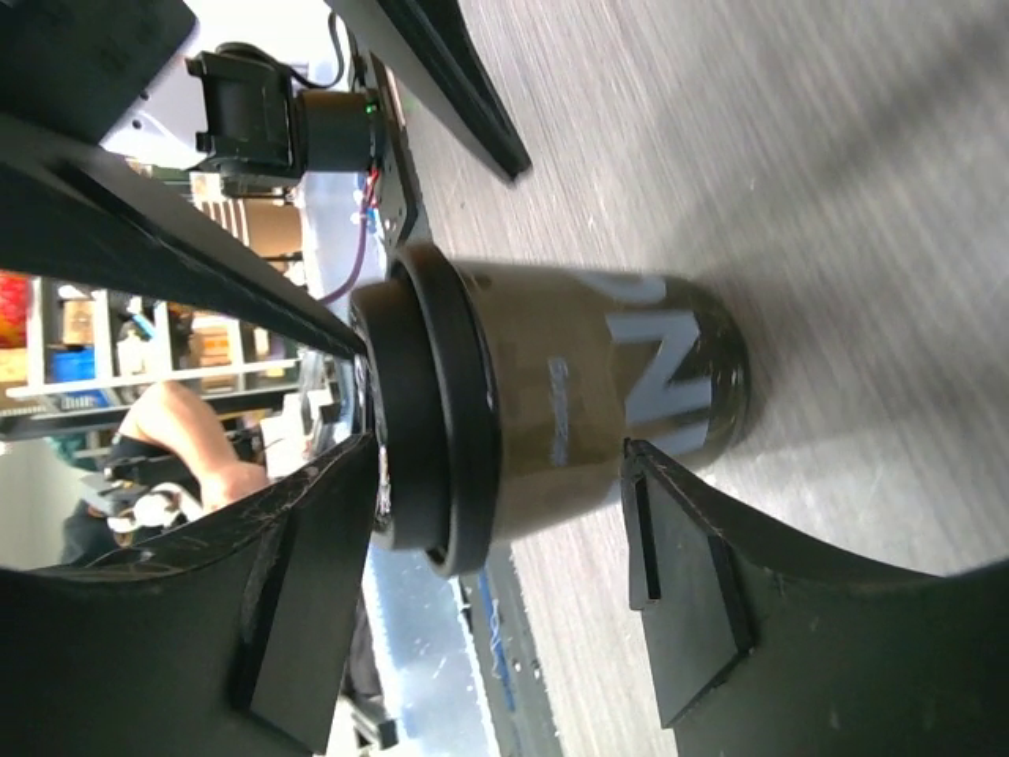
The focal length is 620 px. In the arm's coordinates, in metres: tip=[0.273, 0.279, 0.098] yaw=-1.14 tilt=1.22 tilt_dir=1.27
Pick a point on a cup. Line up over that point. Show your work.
Cup: pixel (599, 387)
Where the gripper would land: (702, 421)
Gap right in the image ≈ 0.009 m, after correcting for the viewing angle (in raw pixels, the point is left of the landing spot)
Gap up in the image ≈ 0.016 m
Image right, in the arm's axes = (cos(yaw), sin(yaw)) = (cos(-1.14), sin(-1.14)) = (0.418, -0.909)
Image up, in the arm's axes = (-sin(yaw), cos(yaw)) = (0.909, 0.418)
Move = gap right * image right + gap up * image up = 0.009 * (0.418, -0.909) + 0.016 * (0.909, 0.418) = (0.018, -0.001) m
Goal = tip + move = (0.273, 0.279) + (0.018, -0.001) = (0.291, 0.278) m
Length of the move = sqrt(0.018^2 + (-0.001)^2) = 0.018 m
Lined up before moving (within 0.02 m)? 0.018 < 0.02, so yes
